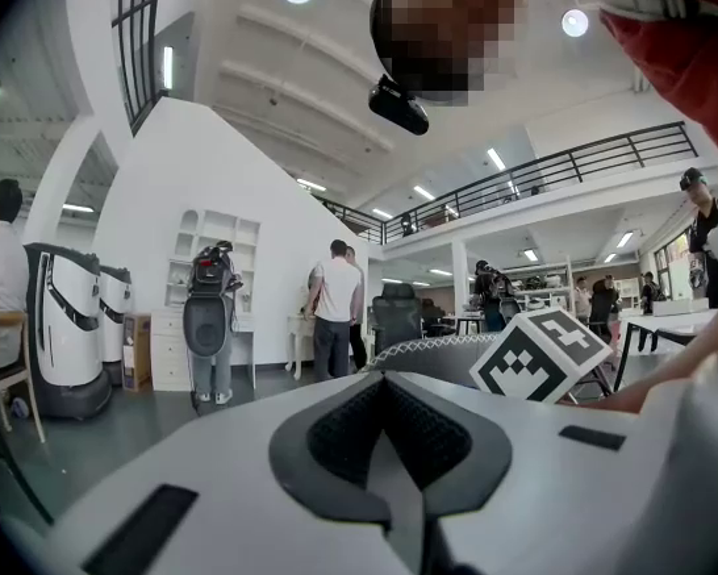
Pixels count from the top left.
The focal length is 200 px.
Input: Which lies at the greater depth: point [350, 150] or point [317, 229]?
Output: It's point [350, 150].
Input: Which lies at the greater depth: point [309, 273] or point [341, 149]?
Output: It's point [341, 149].
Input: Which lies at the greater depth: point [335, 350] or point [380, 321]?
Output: It's point [335, 350].
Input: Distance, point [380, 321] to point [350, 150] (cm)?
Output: Roughly 546 cm.
